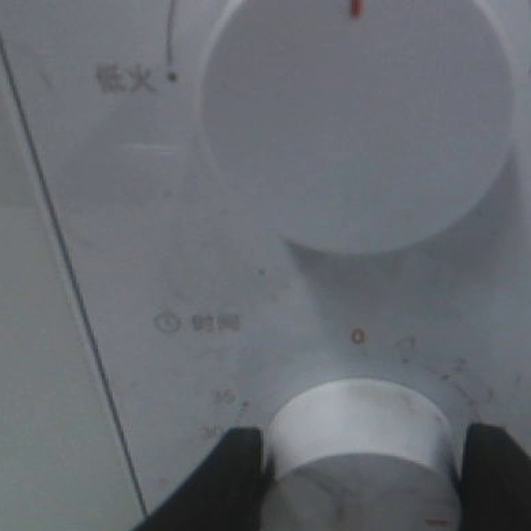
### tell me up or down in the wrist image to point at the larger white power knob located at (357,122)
up

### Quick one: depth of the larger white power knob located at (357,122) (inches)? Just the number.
3.2

